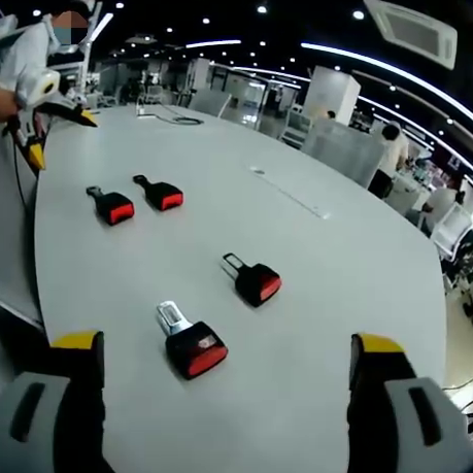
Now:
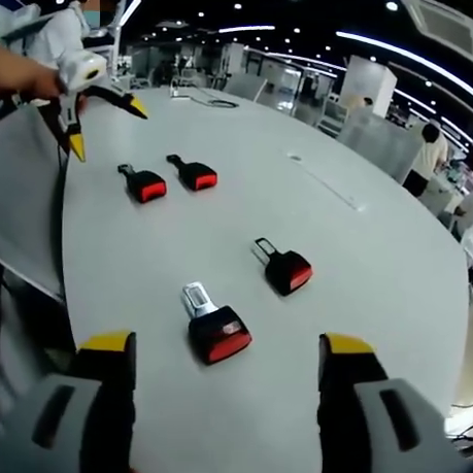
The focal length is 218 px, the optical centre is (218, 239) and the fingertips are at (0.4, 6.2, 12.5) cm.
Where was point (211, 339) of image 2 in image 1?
[188, 354]
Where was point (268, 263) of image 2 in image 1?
[237, 277]
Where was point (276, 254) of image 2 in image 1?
[245, 267]
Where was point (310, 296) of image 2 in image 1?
[282, 305]
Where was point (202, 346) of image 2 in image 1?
[180, 362]
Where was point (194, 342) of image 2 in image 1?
[172, 358]
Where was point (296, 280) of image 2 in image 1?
[266, 291]
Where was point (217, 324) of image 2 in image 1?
[193, 339]
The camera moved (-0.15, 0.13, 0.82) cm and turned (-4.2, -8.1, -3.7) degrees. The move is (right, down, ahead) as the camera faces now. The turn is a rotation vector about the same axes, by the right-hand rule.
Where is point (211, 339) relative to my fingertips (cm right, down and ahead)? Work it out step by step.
Match in image 1: (188, 354)
Lens distortion: too large to triangulate
Depth ~ 17.9 cm
Right of the camera ~ -0.6 cm
Down from the camera ~ 8.9 cm
Offset = (right, down, depth) - fingertips = (-0.6, 8.9, 17.9) - (0.4, 6.2, 12.5) = (-1.0, 2.7, 5.4) cm
Would the fingertips close on that exact spot? no
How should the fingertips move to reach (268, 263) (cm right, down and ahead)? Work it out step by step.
Match in image 1: (237, 277)
Lens distortion: small
With the camera's turn undone = (237, 277) rotated by (4.2, 8.1, 3.7) degrees = (266, 264)
Shift in x = 266 - 268 = -2 px, too small to triangulate
Depth ~ 27.2 cm
Right of the camera ~ 6.4 cm
Down from the camera ~ 3.1 cm
Offset = (right, down, depth) - fingertips = (6.4, 3.1, 27.2) - (0.4, 6.2, 12.5) = (6.0, -3.1, 14.7) cm
Would the fingertips close on that exact spot? no
